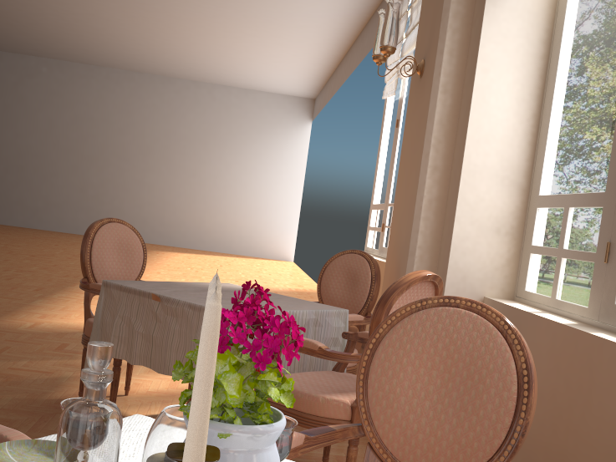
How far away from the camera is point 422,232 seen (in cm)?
375

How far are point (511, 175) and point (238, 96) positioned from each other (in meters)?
14.9

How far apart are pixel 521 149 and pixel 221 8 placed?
8393 millimetres

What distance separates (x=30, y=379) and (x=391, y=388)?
298cm

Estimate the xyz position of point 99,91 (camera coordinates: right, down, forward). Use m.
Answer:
(-4.92, -3.29, 17.63)

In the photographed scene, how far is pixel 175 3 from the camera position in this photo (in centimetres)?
1120

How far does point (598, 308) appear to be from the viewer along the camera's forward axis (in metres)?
2.77

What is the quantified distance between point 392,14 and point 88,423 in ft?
11.4

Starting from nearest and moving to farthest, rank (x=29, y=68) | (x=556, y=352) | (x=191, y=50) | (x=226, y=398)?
(x=226, y=398)
(x=556, y=352)
(x=191, y=50)
(x=29, y=68)

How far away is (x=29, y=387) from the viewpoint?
3852mm

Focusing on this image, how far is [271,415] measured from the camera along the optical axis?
0.76 m

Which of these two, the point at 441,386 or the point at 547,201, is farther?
the point at 547,201

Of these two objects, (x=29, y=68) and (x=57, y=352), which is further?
(x=29, y=68)

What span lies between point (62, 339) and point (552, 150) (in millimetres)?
3527

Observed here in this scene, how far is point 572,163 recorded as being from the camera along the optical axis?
320cm

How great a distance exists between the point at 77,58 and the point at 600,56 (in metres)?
15.6

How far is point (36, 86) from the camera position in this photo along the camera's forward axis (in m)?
17.5

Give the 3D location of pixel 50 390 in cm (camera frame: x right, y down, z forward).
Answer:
(-134, 83, 384)

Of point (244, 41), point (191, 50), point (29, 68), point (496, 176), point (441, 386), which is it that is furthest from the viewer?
point (29, 68)

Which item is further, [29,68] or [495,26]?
[29,68]

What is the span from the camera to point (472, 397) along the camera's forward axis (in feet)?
4.95

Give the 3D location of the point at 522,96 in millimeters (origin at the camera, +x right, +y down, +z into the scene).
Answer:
(1038, -650, 3590)

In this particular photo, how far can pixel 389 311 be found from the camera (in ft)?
8.43
